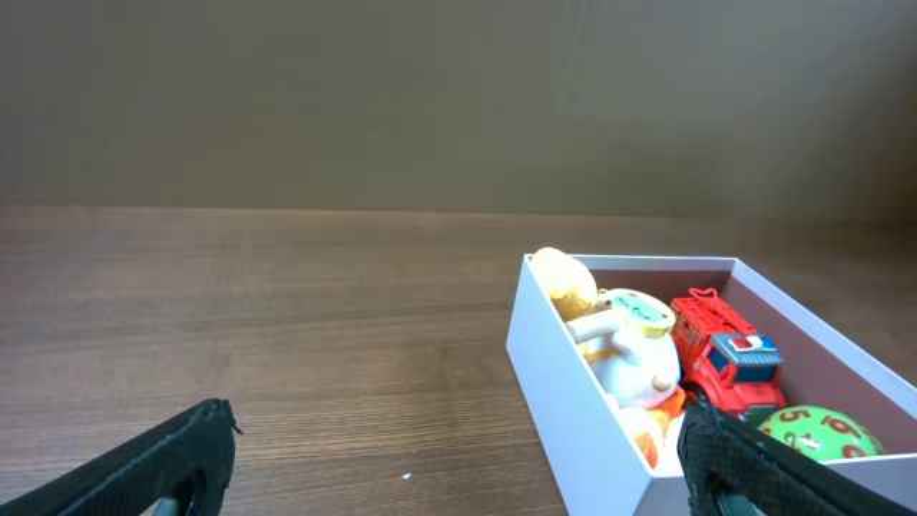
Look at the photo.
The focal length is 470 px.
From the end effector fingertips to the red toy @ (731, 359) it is 282 mm.
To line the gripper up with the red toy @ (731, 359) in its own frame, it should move 181 mm to the right and 124 mm down.
